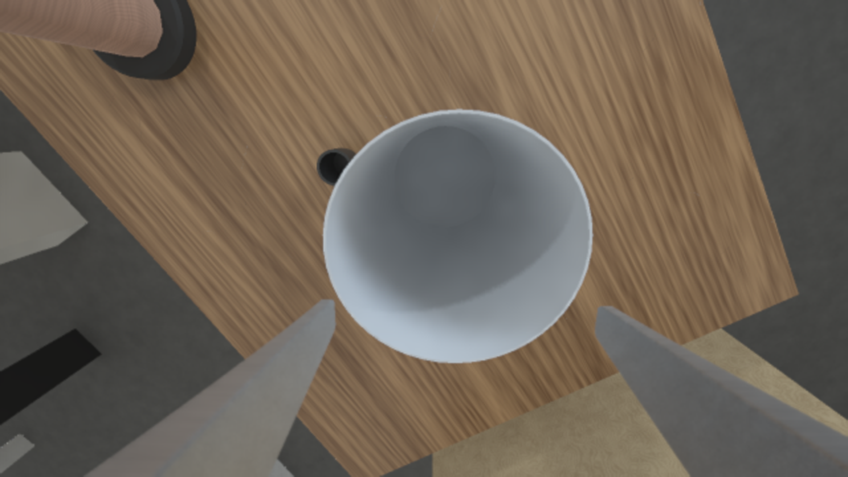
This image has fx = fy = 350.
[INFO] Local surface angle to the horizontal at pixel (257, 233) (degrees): 0
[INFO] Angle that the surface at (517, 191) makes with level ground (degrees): 87
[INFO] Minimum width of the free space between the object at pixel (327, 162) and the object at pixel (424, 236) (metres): 0.029
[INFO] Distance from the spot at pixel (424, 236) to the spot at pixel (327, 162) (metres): 0.113
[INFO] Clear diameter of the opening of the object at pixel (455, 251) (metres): 0.111
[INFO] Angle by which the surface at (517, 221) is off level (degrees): 88
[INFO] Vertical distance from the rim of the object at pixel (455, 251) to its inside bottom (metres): 0.196
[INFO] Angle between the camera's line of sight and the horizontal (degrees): 71
